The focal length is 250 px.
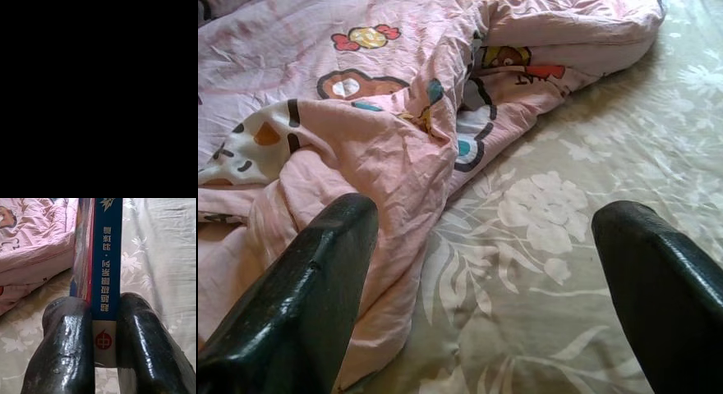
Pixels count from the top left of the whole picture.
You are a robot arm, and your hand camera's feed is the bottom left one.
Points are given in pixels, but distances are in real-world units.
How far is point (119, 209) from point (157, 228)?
0.690 metres

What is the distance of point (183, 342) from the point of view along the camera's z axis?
1.474ft

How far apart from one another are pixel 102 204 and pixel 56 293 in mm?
515

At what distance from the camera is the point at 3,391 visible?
0.420m

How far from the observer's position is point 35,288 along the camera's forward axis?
58.9cm

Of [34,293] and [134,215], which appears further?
[134,215]

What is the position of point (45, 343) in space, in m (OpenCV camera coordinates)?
(-0.015, 0.013, 0.066)

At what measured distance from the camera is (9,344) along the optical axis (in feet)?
1.619

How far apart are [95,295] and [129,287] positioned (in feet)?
1.616

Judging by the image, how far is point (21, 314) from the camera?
0.553 m

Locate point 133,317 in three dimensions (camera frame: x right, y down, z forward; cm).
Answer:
(1.1, 0.6, 7.4)

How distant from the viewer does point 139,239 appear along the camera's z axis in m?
0.701

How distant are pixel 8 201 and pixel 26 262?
1.846ft

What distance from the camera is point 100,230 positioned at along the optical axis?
0.083 meters

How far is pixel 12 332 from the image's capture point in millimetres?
515

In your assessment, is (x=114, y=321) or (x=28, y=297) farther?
(x=28, y=297)
